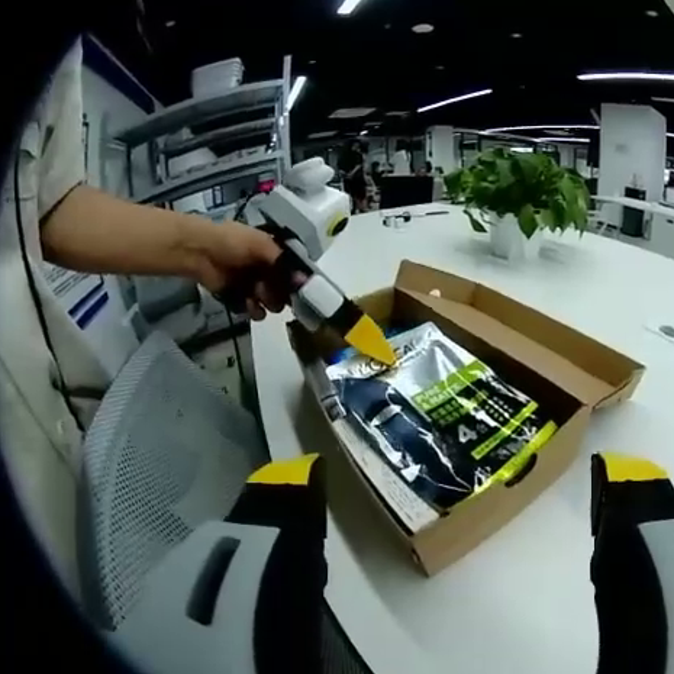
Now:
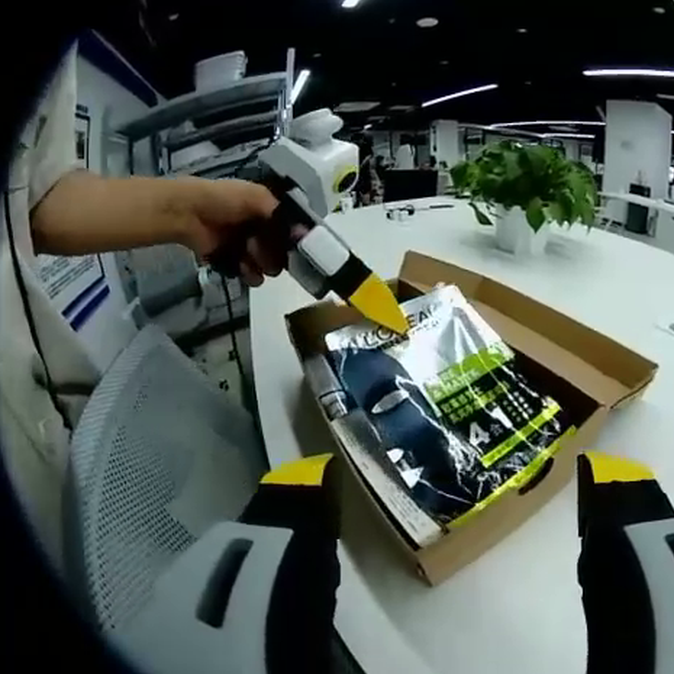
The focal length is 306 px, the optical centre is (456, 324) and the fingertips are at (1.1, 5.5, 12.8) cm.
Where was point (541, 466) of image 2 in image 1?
[526, 460]
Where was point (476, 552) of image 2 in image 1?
[469, 544]
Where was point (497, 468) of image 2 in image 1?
[487, 461]
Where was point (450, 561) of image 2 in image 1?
[445, 549]
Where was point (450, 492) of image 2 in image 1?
[447, 483]
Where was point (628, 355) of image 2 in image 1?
[616, 357]
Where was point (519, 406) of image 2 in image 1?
[500, 408]
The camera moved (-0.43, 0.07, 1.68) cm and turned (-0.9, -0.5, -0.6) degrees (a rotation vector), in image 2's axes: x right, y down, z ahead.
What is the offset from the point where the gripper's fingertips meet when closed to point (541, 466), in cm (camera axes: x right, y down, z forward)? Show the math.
Same point in image 1: (526, 460)
Lens distortion: too large to triangulate
Depth by eye ≈ 16.0 cm
Right of the camera ≈ 4.9 cm
Down from the camera ≈ 8.2 cm
Offset = (right, down, depth) − fingertips = (4.9, 8.2, 16.0) − (1.1, 5.5, 12.8) = (3.8, 2.7, 3.2) cm
If I closed now, would that point be between the fingertips? no
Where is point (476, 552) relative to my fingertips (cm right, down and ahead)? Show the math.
Same point in image 1: (469, 544)
Lens distortion: too large to triangulate
Depth by eye ≈ 15.8 cm
Right of the camera ≈ 1.2 cm
Down from the camera ≈ 14.8 cm
Offset = (right, down, depth) − fingertips = (1.2, 14.8, 15.8) − (1.1, 5.5, 12.8) = (0.1, 9.3, 3.0) cm
If I closed now, would that point be between the fingertips? no
